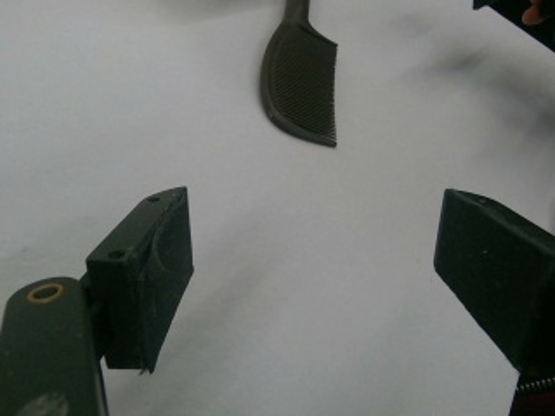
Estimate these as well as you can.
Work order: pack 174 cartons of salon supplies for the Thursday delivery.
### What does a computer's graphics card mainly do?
A graphics card mainly produces the images that are shown on the computer's screen.

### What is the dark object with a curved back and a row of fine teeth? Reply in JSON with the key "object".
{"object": "comb"}

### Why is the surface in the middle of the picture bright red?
The surface isn't bright red; it is a plain pale grey or white.

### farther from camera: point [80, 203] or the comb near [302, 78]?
the comb near [302, 78]

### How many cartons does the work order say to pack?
The work order says to pack 174 cartons.

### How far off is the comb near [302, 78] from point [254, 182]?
9.5 cm

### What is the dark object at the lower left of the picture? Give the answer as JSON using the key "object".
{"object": "gripper finger"}

